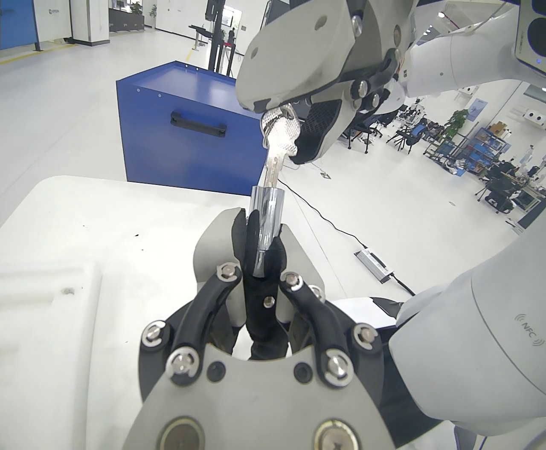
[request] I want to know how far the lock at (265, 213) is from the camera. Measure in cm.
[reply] approx. 11.1 centimeters
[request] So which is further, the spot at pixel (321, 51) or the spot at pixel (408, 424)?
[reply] the spot at pixel (408, 424)
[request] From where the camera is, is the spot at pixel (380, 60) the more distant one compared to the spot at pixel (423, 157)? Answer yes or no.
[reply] no
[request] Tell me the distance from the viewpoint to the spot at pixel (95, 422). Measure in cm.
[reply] approx. 21.0 centimeters
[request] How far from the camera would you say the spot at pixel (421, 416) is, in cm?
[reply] approx. 50.5 centimeters
